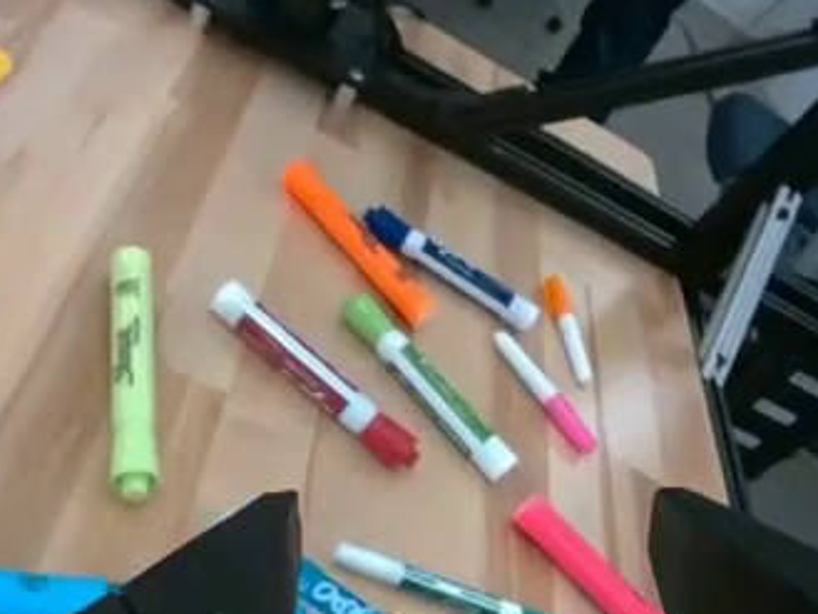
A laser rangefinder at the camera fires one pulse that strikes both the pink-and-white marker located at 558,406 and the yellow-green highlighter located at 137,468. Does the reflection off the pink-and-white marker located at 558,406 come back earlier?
no
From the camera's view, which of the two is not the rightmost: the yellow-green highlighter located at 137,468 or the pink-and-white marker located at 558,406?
the yellow-green highlighter
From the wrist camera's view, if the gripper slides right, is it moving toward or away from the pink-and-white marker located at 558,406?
toward
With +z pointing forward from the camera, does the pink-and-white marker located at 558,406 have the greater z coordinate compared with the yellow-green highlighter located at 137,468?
yes
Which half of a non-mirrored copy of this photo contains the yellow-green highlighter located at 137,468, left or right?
left
